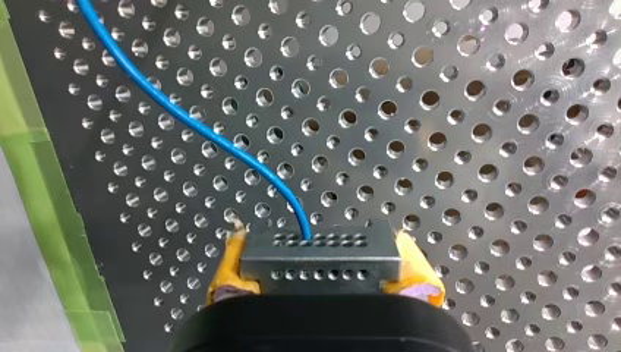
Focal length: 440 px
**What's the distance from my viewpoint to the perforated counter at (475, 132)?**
0.213 meters

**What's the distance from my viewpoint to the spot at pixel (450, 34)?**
0.198 meters

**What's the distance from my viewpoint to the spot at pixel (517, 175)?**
0.211 meters

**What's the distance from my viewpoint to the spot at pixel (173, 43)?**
0.231 meters

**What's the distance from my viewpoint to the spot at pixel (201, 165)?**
0.249 meters

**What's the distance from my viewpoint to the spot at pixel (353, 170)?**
0.229 meters

